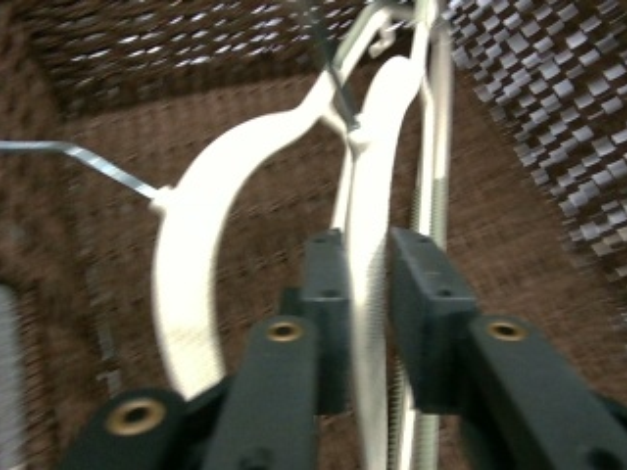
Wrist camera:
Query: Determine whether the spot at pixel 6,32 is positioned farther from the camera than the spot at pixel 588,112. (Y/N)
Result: N
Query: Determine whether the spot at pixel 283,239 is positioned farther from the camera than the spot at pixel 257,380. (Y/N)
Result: Y
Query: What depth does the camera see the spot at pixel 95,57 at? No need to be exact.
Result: Maybe 223 mm.
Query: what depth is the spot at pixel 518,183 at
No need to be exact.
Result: The spot at pixel 518,183 sits about 238 mm away.
